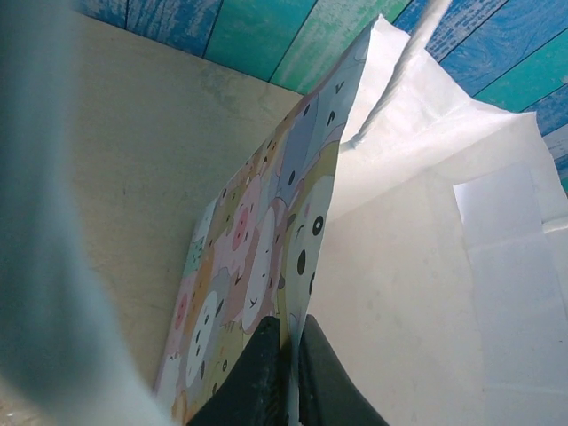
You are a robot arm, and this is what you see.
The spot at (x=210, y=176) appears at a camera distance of 38 centimeters.
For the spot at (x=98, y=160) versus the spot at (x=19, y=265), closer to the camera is the spot at (x=19, y=265).
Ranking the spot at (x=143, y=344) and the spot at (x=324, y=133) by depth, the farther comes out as the spot at (x=143, y=344).
